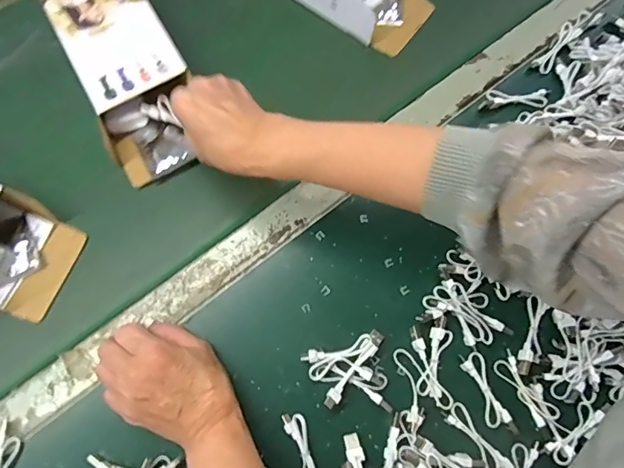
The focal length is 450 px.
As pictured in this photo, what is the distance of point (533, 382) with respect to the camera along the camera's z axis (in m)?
0.408

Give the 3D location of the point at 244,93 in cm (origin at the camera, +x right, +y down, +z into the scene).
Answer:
(-5.9, -12.2, 39.3)

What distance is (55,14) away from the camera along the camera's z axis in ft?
1.532

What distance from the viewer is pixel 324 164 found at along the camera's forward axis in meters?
0.354

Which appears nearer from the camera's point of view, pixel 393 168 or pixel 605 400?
pixel 393 168

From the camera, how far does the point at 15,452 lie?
38.0 cm

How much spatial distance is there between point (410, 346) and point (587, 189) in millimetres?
212

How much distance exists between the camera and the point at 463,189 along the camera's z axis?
0.319 m

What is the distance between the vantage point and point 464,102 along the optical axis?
50.5 centimetres

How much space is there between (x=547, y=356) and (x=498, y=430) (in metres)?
0.082

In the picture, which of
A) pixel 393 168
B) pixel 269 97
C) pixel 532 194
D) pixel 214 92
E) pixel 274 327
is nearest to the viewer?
pixel 532 194

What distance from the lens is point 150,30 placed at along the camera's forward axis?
46.4cm

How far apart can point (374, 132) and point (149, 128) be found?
27.2 cm

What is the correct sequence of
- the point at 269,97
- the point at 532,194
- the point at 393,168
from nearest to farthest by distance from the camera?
the point at 532,194
the point at 393,168
the point at 269,97

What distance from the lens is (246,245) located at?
450 mm

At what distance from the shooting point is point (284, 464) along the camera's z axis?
38.6 centimetres

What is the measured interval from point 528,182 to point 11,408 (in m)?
0.458

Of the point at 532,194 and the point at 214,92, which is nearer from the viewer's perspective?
the point at 532,194

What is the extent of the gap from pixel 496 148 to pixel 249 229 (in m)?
0.247

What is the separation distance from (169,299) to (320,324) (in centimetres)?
14.6

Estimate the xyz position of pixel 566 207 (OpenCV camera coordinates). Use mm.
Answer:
(153, -16, 271)

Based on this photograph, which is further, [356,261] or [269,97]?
[269,97]

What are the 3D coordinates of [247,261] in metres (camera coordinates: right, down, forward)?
(-0.063, 0.027, 0.444)
